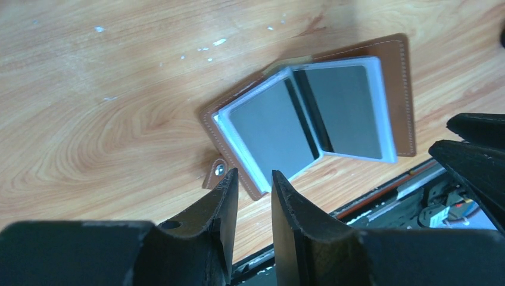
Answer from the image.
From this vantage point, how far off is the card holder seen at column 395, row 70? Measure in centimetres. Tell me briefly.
16.7 cm or so.

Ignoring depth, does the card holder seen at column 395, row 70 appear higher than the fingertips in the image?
Yes.

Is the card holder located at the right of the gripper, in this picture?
Yes

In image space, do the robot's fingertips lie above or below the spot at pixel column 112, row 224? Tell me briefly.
In the picture, the robot's fingertips are above the spot at pixel column 112, row 224.

